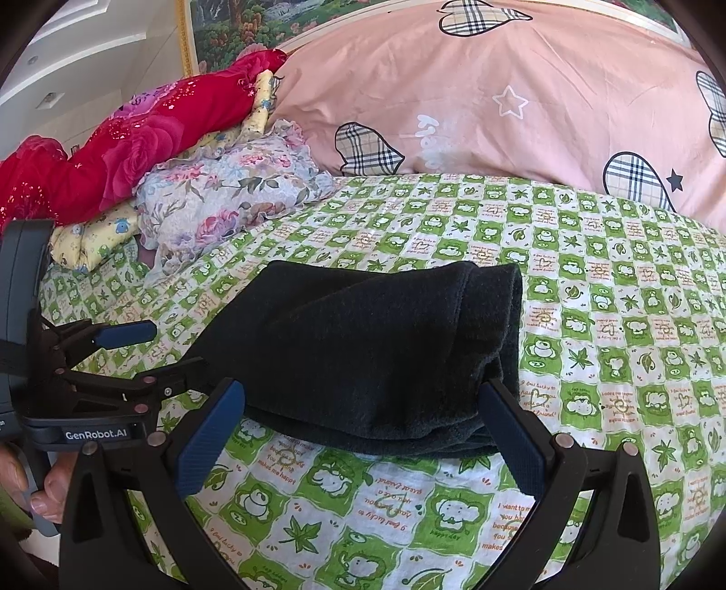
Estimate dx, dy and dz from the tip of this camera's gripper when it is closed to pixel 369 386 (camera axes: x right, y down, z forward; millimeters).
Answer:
(5, 14, 26)

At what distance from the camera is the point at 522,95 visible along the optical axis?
30.9cm

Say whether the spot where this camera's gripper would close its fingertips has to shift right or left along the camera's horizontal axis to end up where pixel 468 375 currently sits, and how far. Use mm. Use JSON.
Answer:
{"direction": "right", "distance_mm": 53}

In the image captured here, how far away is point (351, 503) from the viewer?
13.9cm

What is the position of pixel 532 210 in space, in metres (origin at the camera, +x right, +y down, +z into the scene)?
(0.254, -0.131, 0.338)

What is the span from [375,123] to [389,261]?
328 millimetres

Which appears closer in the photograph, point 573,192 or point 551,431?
point 551,431

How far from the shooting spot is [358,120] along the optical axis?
491mm

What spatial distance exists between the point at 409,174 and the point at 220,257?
37.7 cm

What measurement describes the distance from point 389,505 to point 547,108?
0.553 metres

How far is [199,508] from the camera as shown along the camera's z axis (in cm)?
13.3

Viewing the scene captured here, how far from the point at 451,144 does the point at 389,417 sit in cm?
46.6

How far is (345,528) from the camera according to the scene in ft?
0.414

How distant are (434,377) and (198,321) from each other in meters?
0.312

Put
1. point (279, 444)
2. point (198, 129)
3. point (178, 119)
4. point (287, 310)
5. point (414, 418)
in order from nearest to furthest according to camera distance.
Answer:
point (414, 418) → point (279, 444) → point (287, 310) → point (178, 119) → point (198, 129)

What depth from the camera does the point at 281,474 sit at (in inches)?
6.28

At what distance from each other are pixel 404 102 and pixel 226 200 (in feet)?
1.281

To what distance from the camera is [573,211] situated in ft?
1.031

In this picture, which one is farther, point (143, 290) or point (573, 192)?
point (143, 290)

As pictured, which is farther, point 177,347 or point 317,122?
point 317,122

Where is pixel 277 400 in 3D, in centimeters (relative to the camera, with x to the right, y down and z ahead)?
(-5.1, 6.3, 16.0)

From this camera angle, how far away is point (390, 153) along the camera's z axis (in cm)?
49.3

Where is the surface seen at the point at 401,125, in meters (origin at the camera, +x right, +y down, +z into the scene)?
(0.078, -0.326, 0.447)

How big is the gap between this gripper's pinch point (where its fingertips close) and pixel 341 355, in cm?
4.2

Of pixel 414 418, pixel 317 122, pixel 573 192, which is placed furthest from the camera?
pixel 317 122

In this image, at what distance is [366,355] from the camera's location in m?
0.166

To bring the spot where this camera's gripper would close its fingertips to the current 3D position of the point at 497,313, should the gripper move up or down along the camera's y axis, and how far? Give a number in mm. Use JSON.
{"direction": "up", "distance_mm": 29}
